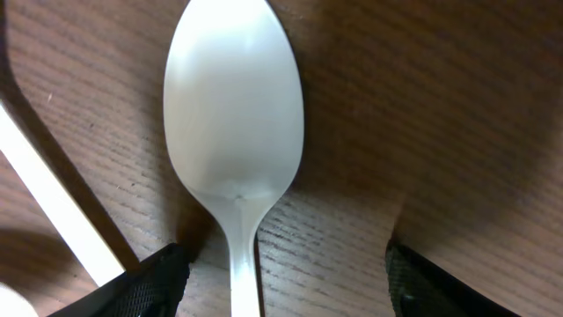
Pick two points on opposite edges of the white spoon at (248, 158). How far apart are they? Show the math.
Physical span ≈ 3.7 cm
Edge pixels: (171, 158), (300, 158)
Span in pixels = 300 − 171 = 129 px
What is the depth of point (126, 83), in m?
0.076
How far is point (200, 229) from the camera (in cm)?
9.2
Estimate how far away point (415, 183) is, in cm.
8.5
